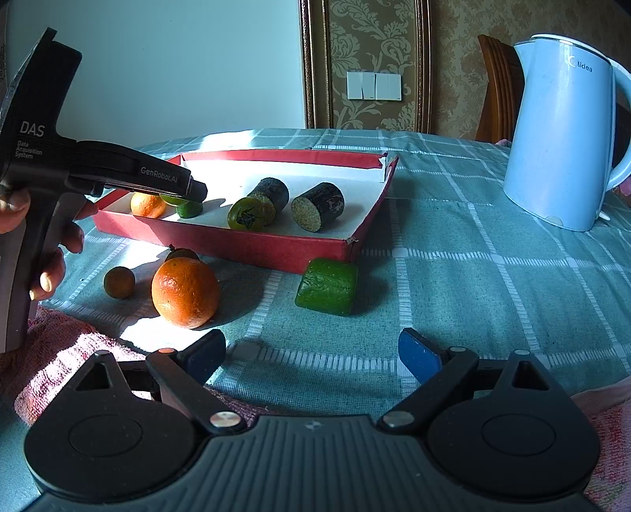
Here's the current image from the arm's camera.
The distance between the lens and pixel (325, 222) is 24 centimeters.
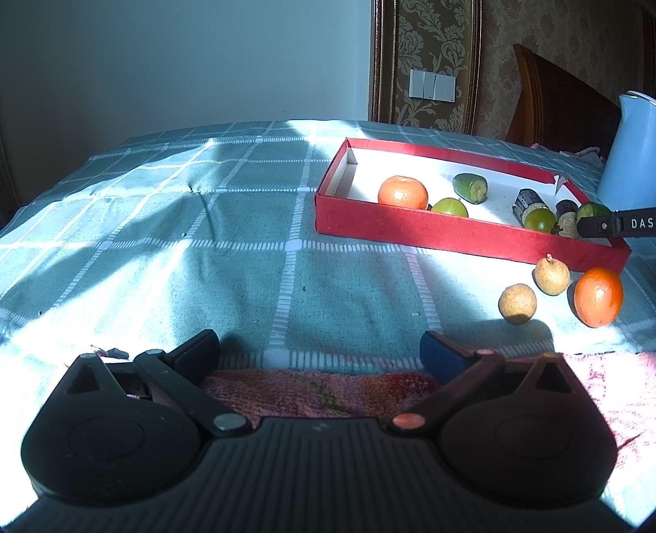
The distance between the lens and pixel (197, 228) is 25 centimeters.
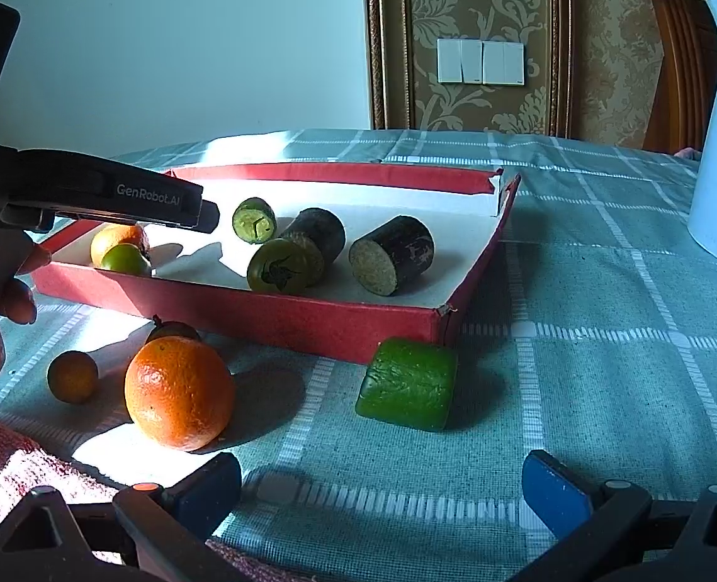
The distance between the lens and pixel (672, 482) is 13 centimeters.
